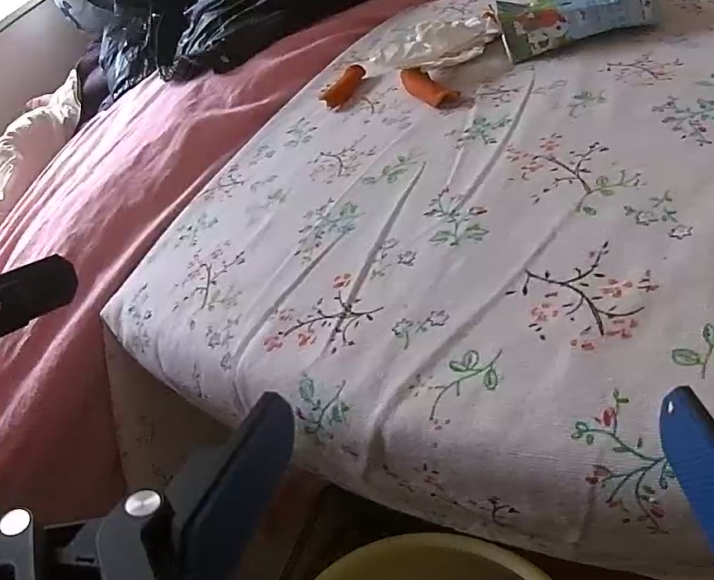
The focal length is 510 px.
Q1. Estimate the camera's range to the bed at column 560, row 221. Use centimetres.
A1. 20.6 cm.

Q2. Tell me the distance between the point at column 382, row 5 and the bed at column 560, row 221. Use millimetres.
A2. The distance is about 498 mm.

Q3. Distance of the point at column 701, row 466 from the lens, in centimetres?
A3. 7.7 cm or so.

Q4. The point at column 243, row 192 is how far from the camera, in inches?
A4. Looks like 14.6 in.

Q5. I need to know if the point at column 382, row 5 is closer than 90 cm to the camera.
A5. yes

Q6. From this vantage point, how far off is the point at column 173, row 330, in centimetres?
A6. Somewhere near 28.4 cm.

